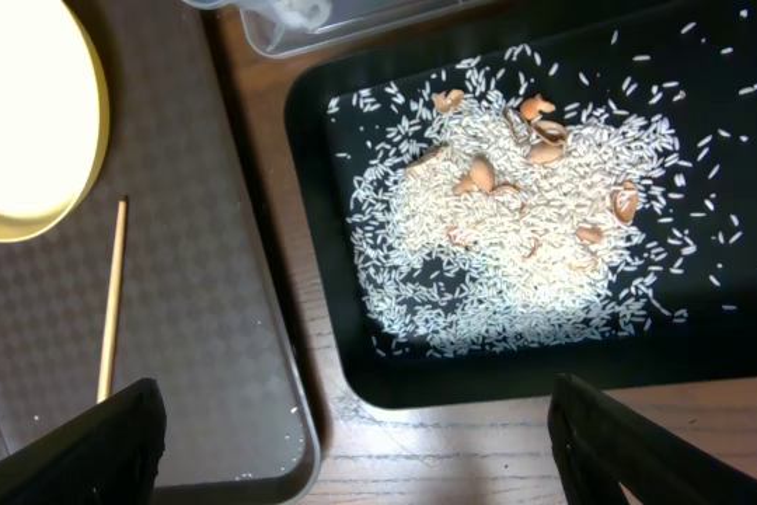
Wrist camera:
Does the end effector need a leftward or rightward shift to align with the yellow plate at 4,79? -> Left
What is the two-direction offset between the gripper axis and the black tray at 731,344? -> 195 millimeters right / 68 millimeters down
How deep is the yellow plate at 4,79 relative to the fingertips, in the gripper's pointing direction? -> About 261 millimeters
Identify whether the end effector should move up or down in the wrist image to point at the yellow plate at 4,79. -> Up
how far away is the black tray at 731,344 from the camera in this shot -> About 230 millimeters
